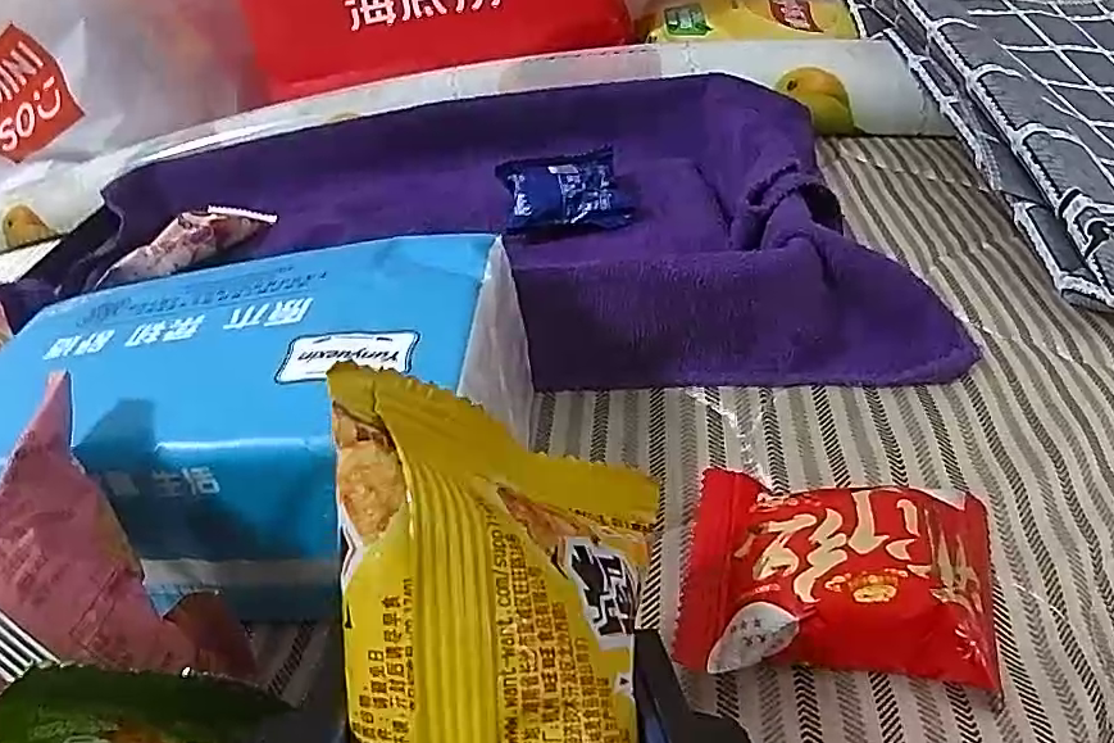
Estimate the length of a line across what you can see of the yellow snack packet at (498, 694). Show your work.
Physical span ≈ 3.4 cm
Opposite edges: (345, 698), (629, 692)
Apparent span = √((629 − 345)² + (698 − 692)²) = 284 px
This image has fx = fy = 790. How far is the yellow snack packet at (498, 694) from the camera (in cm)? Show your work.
Depth = focal length × physical span / apparent span = 790 × 3.4 / 284 = 9.5 cm
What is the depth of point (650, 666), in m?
0.103
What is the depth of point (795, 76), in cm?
35.1
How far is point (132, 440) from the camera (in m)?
0.152
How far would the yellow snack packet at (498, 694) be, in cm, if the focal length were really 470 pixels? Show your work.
Depth = focal length × physical span / apparent span = 470 × 3.4 / 284 = 5.6 cm
